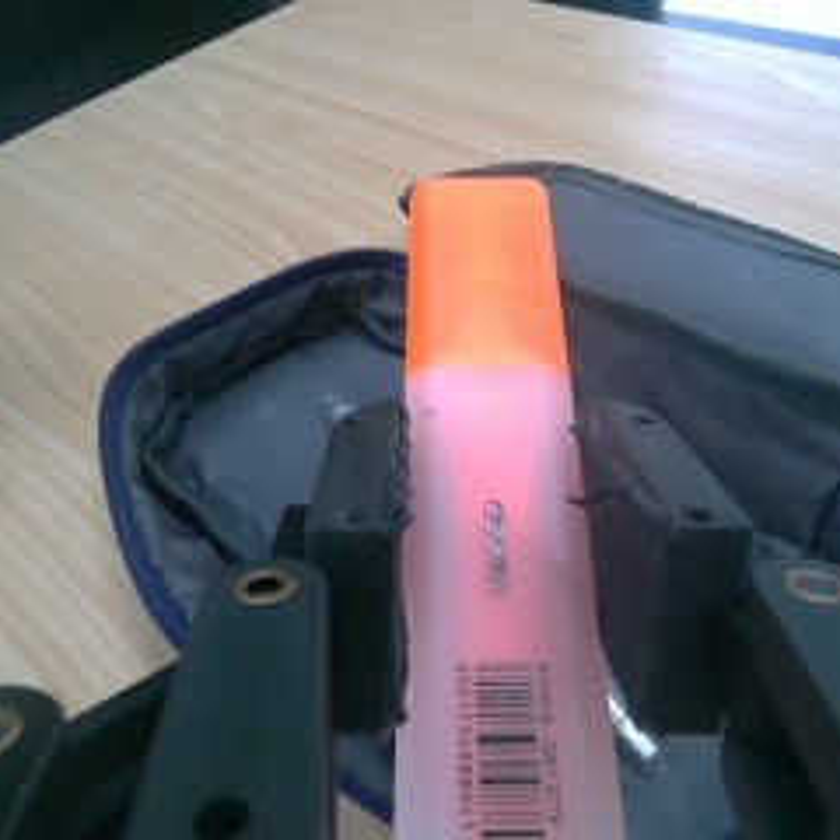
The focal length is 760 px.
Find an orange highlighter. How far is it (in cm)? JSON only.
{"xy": [505, 747], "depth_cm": 6.9}
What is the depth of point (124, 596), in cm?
22.6
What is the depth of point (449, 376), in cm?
8.9
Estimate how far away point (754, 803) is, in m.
0.064
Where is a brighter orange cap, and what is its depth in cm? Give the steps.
Pixel: (484, 278)
Opposite edges: (411, 276), (554, 276)
Span in the image = 554 - 411 = 143 px
Actual span: about 1.8 cm
Distance = focal length * actual span / span in the image = 760 * 1.8 / 143 = 9.6 cm
